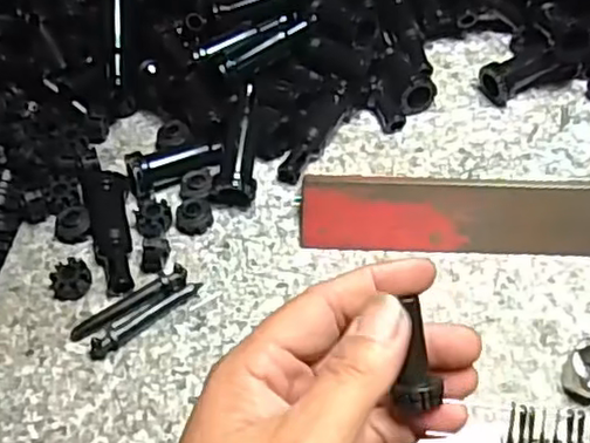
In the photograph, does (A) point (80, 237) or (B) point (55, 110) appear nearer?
(A) point (80, 237)

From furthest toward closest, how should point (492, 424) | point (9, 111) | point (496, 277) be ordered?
point (9, 111), point (496, 277), point (492, 424)

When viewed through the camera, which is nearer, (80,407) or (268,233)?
(80,407)

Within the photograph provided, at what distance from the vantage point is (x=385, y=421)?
264 millimetres

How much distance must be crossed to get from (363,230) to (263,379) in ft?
0.565

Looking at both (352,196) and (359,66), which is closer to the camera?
(352,196)

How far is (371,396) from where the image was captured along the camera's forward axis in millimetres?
216

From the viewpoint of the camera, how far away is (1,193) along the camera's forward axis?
39.6 centimetres

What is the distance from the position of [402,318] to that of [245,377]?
51 millimetres

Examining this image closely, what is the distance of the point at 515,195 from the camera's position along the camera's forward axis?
390 millimetres

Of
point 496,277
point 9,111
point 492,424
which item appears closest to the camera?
point 492,424

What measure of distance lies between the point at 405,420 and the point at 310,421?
64mm

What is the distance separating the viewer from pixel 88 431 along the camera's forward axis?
334 mm

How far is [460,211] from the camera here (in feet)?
1.274

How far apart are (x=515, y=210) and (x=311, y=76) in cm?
14.6

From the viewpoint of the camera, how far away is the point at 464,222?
39.0 cm

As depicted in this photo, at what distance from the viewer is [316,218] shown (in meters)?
0.389

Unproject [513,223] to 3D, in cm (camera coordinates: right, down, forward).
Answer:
(11.5, 0.1, 39.2)

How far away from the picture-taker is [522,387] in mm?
344

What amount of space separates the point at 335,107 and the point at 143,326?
16.9cm

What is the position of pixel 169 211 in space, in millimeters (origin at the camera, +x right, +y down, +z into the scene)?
(-67, -5, 400)

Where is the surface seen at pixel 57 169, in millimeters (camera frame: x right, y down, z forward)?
(-131, -29, 414)
